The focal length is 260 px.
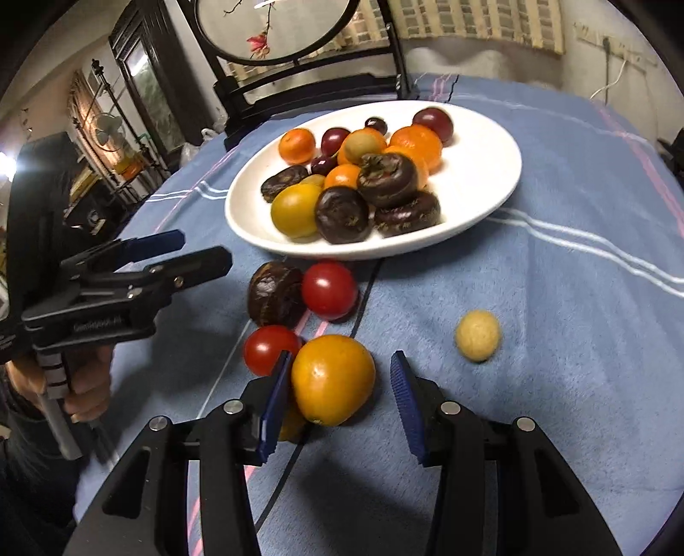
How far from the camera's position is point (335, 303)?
13.6 cm

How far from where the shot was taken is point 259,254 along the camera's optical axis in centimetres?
20.3

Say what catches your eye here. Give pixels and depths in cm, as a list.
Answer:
- small yellow longan (477, 335): 10.6 cm
- dark mangosteen (274, 294): 13.5 cm
- white plate (492, 171): 16.7 cm
- orange persimmon (332, 378): 9.6 cm

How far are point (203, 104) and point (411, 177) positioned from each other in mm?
1723

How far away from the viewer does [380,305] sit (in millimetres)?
147

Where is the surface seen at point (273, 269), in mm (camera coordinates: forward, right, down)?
(141, -38, -12)

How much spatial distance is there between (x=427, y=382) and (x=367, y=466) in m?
0.052

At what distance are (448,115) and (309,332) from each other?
230mm

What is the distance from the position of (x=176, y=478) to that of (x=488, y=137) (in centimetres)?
29.3

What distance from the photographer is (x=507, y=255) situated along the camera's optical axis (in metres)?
0.140

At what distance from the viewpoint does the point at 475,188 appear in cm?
17.1

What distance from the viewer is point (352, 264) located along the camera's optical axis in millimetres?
167

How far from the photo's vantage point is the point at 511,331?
114mm

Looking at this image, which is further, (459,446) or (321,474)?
(321,474)

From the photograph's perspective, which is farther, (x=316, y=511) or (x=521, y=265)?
(x=521, y=265)

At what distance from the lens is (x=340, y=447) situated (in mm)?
109

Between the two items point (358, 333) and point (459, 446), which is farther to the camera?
point (358, 333)

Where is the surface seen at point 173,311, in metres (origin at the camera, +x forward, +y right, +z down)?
(0.198, -0.151, 0.018)
